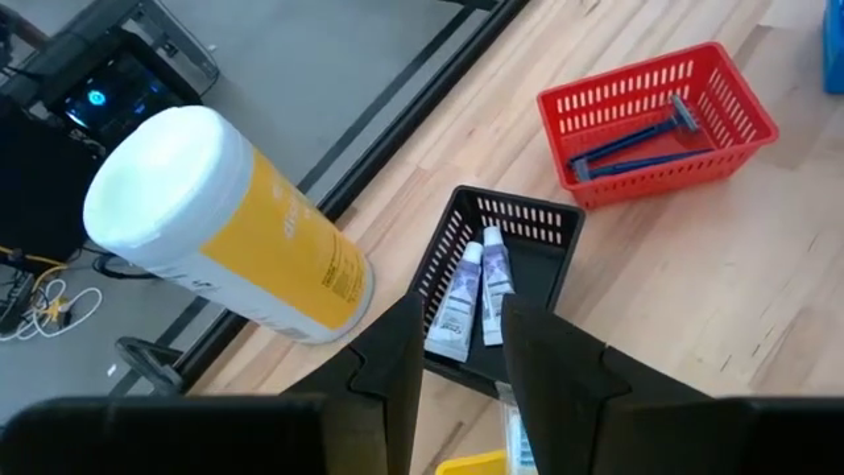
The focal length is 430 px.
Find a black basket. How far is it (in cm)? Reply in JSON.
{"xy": [541, 224], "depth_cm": 35.9}
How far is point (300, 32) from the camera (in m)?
2.29
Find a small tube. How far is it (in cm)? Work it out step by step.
Position in the image: (450, 331)
Opposite edges: (444, 355), (480, 244)
Size in pixels = sqrt((480 - 444)^2 + (355 - 244)^2) = 117 px
True size ≈ 9.9 cm
Distance from the camera = focal length * true size / size in pixels = 430 * 9.9 / 117 = 36.4 cm
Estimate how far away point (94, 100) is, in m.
1.93
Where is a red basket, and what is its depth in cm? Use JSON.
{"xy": [596, 110], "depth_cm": 40.1}
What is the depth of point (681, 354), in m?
0.31
